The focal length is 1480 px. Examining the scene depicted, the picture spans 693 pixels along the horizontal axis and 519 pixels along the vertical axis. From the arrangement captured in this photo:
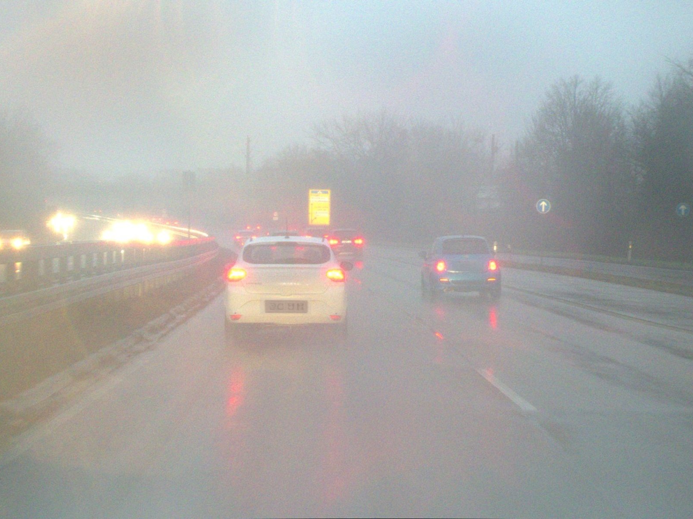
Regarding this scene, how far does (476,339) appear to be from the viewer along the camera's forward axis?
32856 millimetres

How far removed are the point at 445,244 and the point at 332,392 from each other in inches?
547

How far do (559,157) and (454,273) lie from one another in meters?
31.1

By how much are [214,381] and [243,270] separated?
151cm

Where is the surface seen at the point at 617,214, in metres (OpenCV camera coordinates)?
(11.46, -1.89, 62.65)

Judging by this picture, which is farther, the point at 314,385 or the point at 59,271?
the point at 59,271

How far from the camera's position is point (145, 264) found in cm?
3069

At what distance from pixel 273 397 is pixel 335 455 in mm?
1129

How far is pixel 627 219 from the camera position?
62.6 meters

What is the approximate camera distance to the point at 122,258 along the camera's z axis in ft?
90.3

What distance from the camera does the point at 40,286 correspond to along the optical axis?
63.1 feet

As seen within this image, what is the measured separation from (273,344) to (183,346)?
1.17 m

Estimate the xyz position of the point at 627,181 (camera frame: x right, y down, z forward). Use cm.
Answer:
(1186, -331, 6246)

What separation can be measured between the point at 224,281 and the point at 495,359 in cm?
1422

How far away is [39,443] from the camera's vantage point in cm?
1091

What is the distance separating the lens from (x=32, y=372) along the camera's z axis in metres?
15.7

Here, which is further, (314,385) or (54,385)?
(314,385)

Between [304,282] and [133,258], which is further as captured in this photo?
[133,258]

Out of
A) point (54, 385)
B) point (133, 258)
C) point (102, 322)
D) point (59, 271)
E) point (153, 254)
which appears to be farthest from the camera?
point (153, 254)

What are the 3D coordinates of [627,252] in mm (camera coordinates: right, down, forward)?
(11854, -299, 62497)

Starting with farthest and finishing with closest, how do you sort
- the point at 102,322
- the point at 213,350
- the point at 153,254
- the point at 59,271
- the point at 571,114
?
1. the point at 571,114
2. the point at 153,254
3. the point at 102,322
4. the point at 59,271
5. the point at 213,350

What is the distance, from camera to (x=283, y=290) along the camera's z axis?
1948 centimetres

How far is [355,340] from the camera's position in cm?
1955
